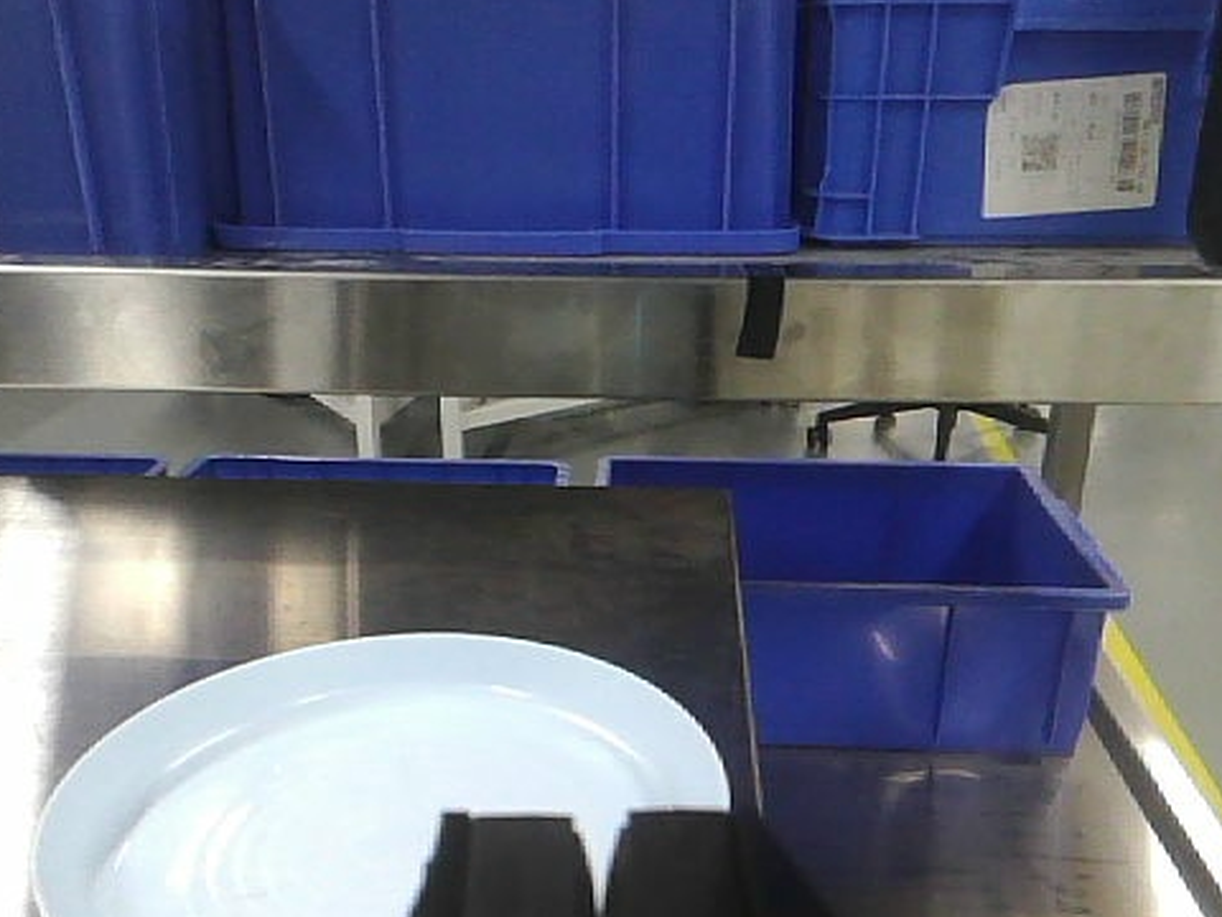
Grasp planning: width of the white label, in centimetres? Just the number.
10.0
which is deeper the white label or the top plate
white label
What distance is the blue crate at (930, 602) from the camera at, in centimetres? Just the number.
109.3
